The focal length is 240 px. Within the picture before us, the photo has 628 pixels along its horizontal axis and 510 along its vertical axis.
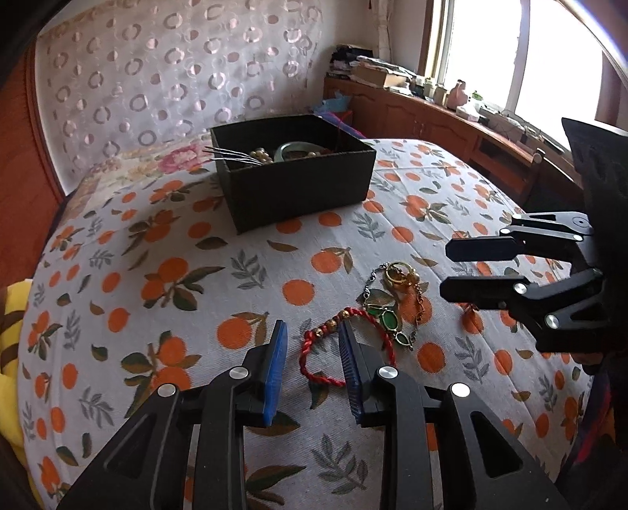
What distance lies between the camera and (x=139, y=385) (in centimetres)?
10.4

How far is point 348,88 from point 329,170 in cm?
197.1

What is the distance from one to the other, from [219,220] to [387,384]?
0.614 feet

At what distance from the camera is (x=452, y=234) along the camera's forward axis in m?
0.213

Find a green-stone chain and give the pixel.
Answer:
(387, 320)

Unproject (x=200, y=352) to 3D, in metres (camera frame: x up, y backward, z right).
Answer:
(-0.051, -0.125, -0.067)

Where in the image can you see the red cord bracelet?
(306, 348)

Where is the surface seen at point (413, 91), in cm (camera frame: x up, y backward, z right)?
(130.7, -133.8, 74.7)

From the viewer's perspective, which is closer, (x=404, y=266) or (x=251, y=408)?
(x=251, y=408)

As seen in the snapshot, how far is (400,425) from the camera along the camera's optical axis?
0.052m

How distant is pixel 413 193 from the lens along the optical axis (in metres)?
0.254

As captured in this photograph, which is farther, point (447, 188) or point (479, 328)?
point (447, 188)

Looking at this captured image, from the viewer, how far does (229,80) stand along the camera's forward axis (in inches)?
54.98

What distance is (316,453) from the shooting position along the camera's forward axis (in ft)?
0.312

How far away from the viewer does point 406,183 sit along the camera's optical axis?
0.884 feet

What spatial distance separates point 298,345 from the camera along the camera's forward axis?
0.135 m

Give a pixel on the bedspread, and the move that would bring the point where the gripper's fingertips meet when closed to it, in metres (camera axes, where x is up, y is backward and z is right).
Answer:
(165, 219), offset (0.081, -0.069, -0.144)

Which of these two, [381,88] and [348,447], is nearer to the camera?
[348,447]

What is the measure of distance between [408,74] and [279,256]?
1.922 m

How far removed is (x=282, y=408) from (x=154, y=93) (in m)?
2.082
